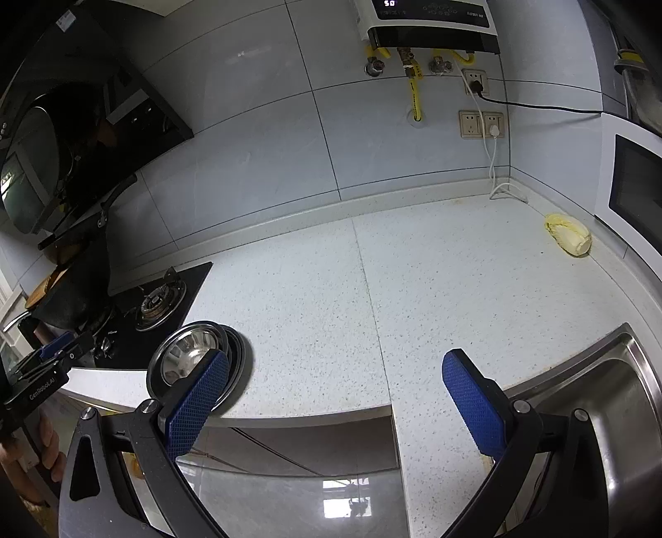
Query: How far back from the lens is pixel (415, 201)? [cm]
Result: It's roughly 68.6cm from the lens.
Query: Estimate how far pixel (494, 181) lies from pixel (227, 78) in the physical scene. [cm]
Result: 81.4cm
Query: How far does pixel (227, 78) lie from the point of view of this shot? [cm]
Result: 45.9cm from the camera.
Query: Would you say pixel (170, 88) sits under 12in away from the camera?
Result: No.
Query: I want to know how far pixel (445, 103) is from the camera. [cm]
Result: Maybe 51.8cm.
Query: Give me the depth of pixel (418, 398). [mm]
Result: Depth: 288mm.
